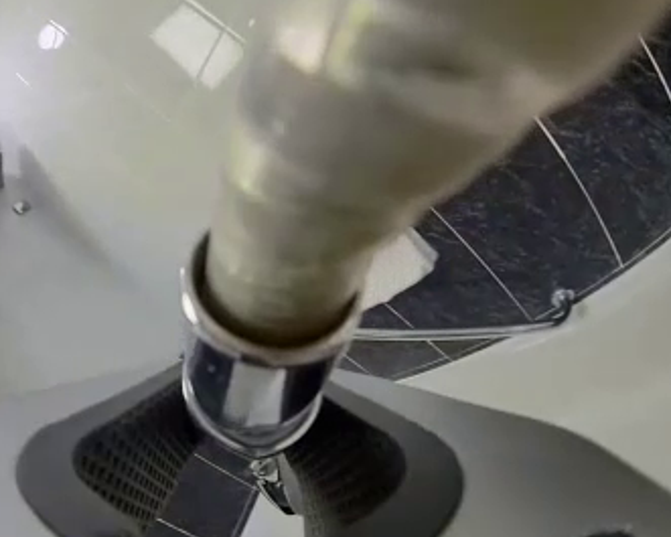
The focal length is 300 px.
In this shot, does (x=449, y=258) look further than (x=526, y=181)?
Yes

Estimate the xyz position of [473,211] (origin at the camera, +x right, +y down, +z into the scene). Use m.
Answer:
(0.252, -0.094, 0.555)

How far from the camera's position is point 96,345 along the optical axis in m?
0.791

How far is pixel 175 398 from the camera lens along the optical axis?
3.25 inches

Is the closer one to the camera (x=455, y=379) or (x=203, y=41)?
(x=203, y=41)

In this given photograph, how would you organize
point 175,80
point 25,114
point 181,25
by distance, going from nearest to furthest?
point 181,25 → point 175,80 → point 25,114

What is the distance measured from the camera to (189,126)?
515 mm

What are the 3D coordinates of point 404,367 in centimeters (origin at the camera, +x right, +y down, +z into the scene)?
(20.0, 28.3, 90.9)

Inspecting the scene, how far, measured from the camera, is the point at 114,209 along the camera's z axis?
0.716m

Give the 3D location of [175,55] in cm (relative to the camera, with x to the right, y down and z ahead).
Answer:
(-27.7, -38.7, 41.6)

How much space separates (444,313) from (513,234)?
24.2cm

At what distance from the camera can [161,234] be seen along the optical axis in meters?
0.741

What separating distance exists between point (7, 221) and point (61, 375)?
1.856ft

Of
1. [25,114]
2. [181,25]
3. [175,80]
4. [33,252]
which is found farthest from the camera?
[33,252]

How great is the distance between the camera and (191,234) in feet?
2.341

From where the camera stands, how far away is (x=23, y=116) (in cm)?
53.4

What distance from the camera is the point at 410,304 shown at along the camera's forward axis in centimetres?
73.6

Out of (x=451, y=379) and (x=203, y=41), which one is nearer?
(x=203, y=41)

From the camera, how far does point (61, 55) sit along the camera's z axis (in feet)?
1.349

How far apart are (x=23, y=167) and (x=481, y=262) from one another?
1409 mm

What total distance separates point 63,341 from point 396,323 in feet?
3.169

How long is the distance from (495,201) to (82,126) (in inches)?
37.42

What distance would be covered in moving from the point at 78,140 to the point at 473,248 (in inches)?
38.79
